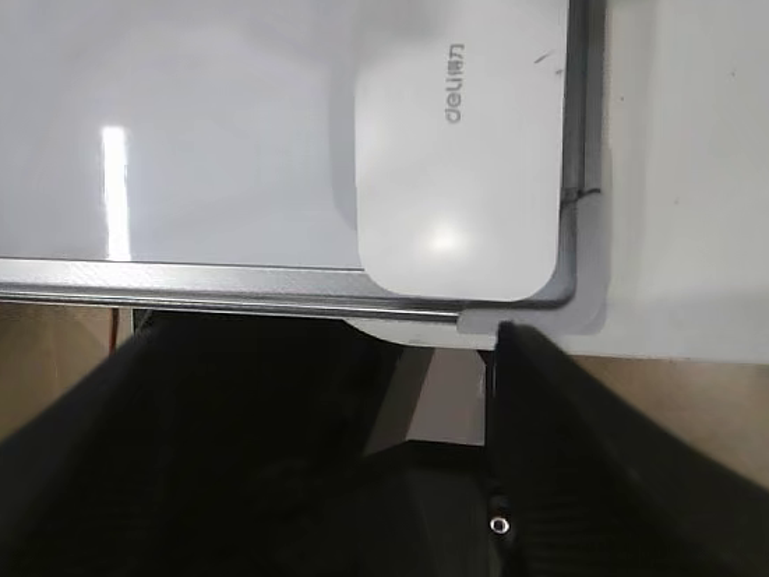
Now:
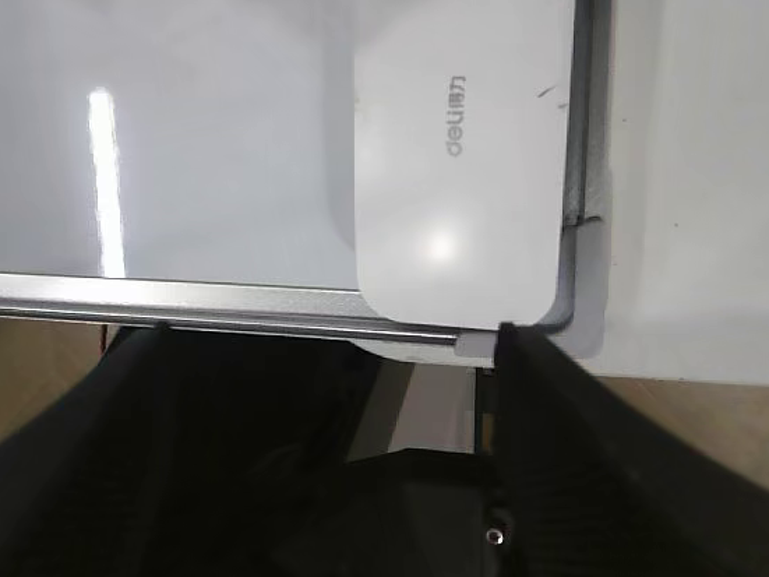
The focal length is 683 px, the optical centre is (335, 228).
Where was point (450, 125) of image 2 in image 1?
[449, 91]
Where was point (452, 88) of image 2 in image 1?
[451, 56]
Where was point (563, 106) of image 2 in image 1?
[559, 72]
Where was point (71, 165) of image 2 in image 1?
[80, 150]
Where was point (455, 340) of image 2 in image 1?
[458, 317]
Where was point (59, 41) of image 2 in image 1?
[70, 28]
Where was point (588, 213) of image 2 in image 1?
[588, 186]
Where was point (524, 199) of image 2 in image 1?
[522, 166]
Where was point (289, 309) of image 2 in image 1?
[292, 290]
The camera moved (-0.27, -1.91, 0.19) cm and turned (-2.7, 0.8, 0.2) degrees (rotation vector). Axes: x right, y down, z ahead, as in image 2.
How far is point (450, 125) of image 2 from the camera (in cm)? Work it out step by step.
Same point in image 1: (449, 91)
Lens distortion: small
With the camera's turn undone = (449, 91) rotated by (2.7, -0.8, -0.2) degrees = (440, 57)
Shift in y = 57 - 125 = -68 px
Pixels from centre = 57 - 228 = -171 px
Depth = (focal length × move down - pixels from centre × move ahead) / shift = (683 × (-1.91) - (-171) × 0.19) / (-68) = (-1304.53 - (-32.49)) / (-68) = -1272.04 / (-68) = 18.7 cm
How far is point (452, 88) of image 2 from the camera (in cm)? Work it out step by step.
Same point in image 1: (451, 56)
Lens distortion: small
With the camera's turn undone = (451, 56) rotated by (2.7, -0.8, -0.2) degrees = (442, 21)
Shift in y = 21 - 88 = -67 px
Pixels from centre = 21 - 228 = -207 px
Depth = (focal length × move down - pixels from centre × move ahead) / shift = (683 × (-1.91) - (-207) × 0.19) / (-67) = (-1304.53 - (-39.33)) / (-67) = -1265.2 / (-67) = 18.9 cm
